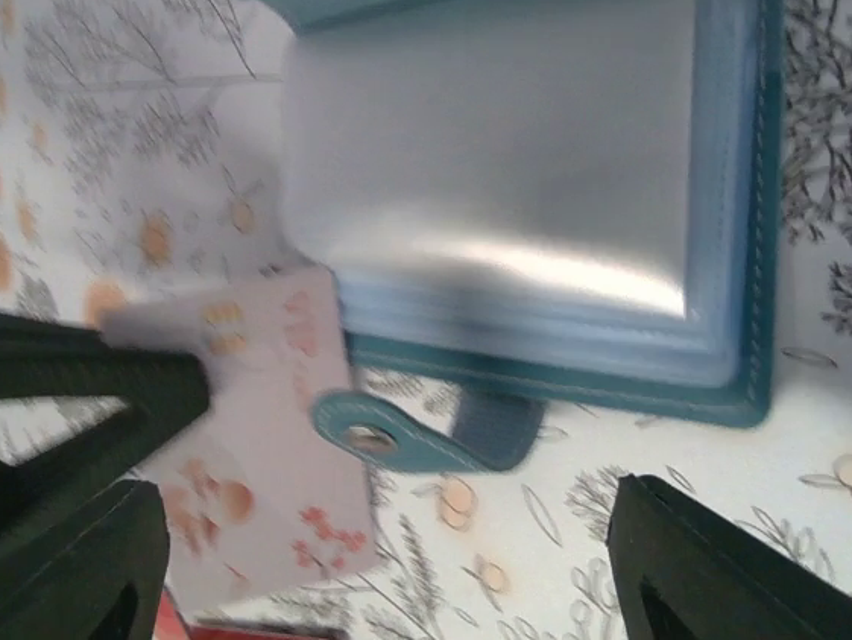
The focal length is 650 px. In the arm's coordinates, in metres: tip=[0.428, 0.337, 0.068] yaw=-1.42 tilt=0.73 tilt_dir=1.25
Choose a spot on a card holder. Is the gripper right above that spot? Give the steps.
Card holder: pixel (533, 104)
Where the gripper would land: (560, 414)
Error right in the picture: about -0.005 m
Error up in the picture: about 0.062 m
Picture right, in the arm's axes = (cos(yaw), sin(yaw)) = (cos(-1.42), sin(-1.42)) = (0.150, -0.989)
Picture up, in the arm's axes = (-sin(yaw), cos(yaw)) = (0.989, 0.150)
Move = error right * picture right + error up * picture up = -0.005 * (0.150, -0.989) + 0.062 * (0.989, 0.150) = (0.061, 0.014) m
New position = tip + move = (0.428, 0.337) + (0.061, 0.014) = (0.489, 0.351) m
Distance to move = sqrt(0.061^2 + 0.014^2) = 0.063 m
Lined up (within 0.02 m)? 0.063 >= 0.02, so no
